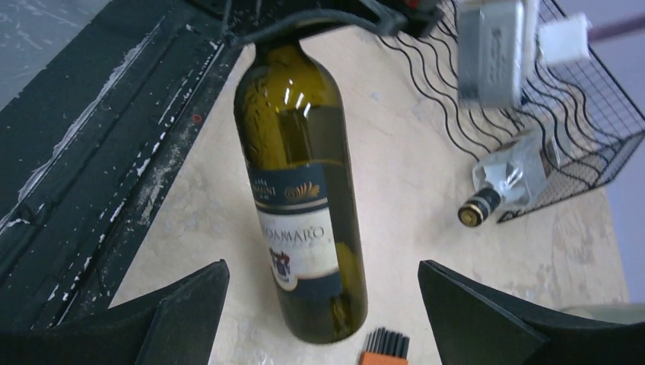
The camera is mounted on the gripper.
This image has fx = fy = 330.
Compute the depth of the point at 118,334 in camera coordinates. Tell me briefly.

Estimated at 2.7 in.

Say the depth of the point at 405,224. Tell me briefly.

Maybe 15.7 in.

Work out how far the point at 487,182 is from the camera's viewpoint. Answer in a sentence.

I'd estimate 17.6 in.

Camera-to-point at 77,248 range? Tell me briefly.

9.9 in, roughly.

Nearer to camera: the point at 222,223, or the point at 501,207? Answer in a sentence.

The point at 222,223 is the nearer one.

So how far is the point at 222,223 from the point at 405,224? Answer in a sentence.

It's about 8.3 in.

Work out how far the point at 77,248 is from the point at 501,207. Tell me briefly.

approx 17.9 in

